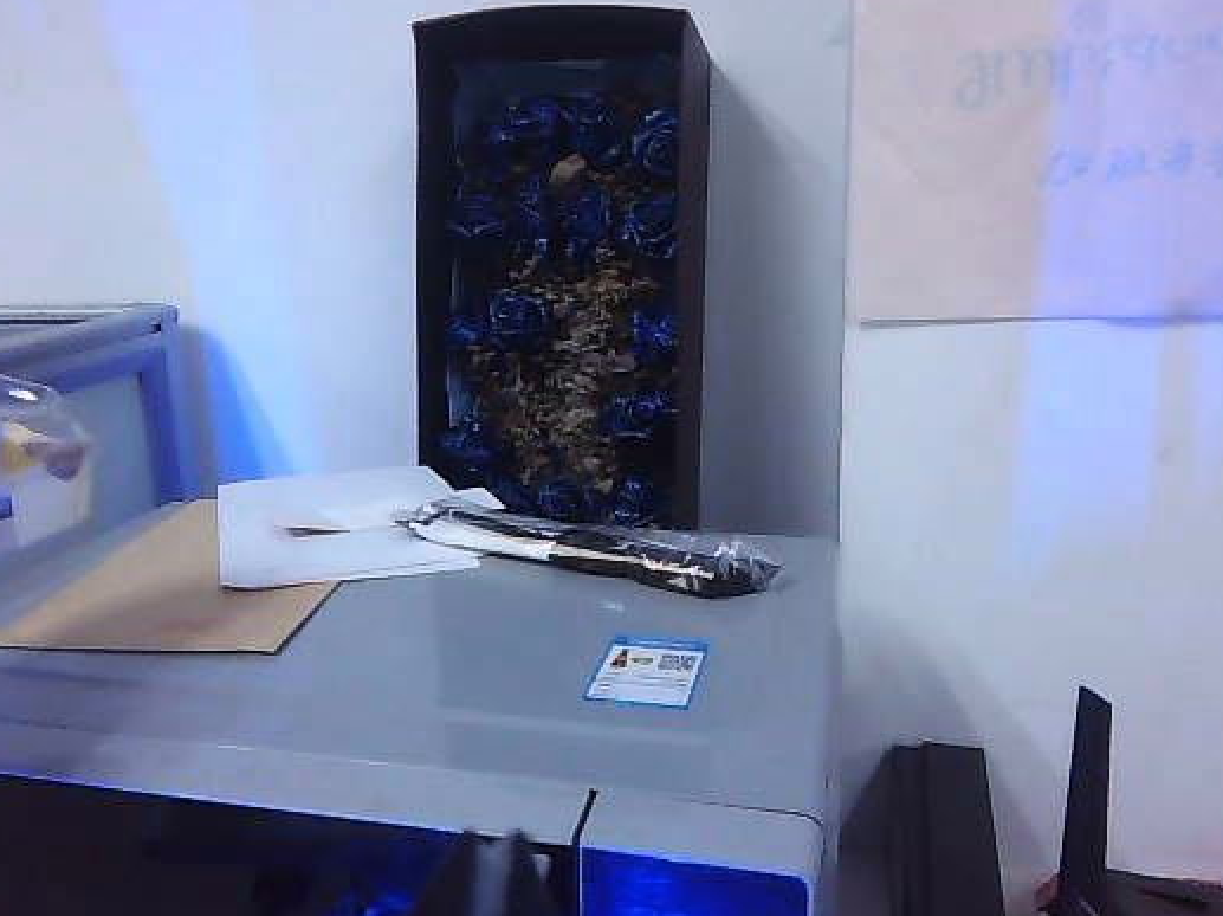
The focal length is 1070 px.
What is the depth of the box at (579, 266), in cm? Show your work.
True size ~ 22.5 cm
Edge pixels: (417, 266), (703, 266)
Apparent size = 703 - 417 = 286 px
Distance from the camera = focal length * true size / apparent size = 1070 * 22.5 / 286 = 84.2 cm
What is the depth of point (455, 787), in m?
0.395
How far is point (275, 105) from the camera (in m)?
0.972
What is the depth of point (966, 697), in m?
0.762
